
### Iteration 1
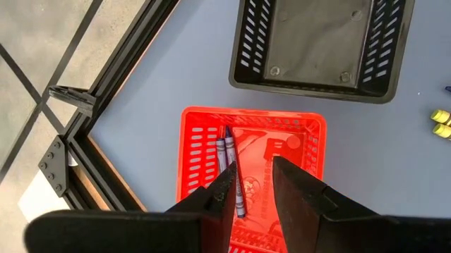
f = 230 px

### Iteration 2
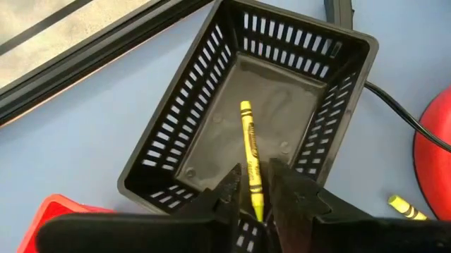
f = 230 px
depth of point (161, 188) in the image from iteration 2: 166 mm
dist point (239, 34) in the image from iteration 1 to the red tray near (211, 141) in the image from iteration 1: 104 mm

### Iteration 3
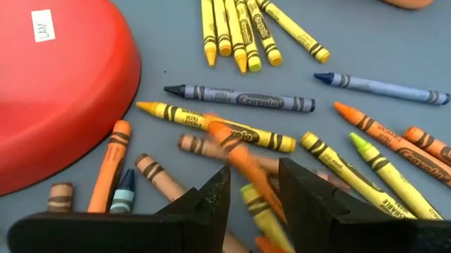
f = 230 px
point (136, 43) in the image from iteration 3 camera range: 163 mm
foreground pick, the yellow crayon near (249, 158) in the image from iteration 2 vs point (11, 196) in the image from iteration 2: the yellow crayon near (249, 158) in the image from iteration 2
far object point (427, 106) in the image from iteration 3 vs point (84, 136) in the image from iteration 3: point (427, 106) in the image from iteration 3
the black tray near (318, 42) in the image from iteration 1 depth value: 205 mm
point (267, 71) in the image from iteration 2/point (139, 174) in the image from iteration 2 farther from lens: point (267, 71) in the image from iteration 2
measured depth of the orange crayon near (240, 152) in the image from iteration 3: 111 mm
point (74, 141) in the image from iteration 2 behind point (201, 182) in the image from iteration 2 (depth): 30 mm
